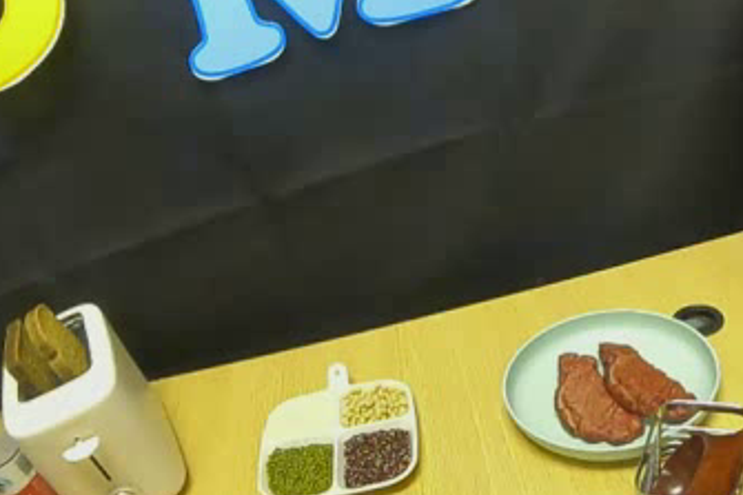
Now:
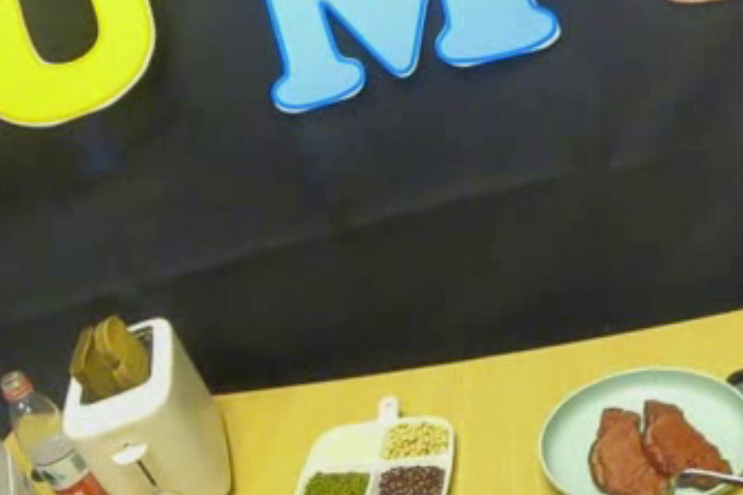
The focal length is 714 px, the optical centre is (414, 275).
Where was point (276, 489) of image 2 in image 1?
[236, 470]
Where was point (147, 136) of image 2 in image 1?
[59, 114]
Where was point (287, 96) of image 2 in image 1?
[204, 64]
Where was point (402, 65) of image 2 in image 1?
[323, 27]
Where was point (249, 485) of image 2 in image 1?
[205, 469]
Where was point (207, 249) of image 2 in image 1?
[127, 229]
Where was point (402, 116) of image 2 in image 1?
[324, 79]
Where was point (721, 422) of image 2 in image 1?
[678, 358]
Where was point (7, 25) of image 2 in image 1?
out of view
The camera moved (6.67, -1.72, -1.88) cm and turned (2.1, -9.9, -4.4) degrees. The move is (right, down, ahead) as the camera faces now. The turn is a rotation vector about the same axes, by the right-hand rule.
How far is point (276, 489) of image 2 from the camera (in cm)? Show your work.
Same point in image 1: (236, 470)
Lens distortion: too large to triangulate
Depth by eye: about 70.3 cm
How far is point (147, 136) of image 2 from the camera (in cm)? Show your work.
Same point in image 1: (59, 114)
Lens distortion: too large to triangulate
Depth by eye: about 82.8 cm
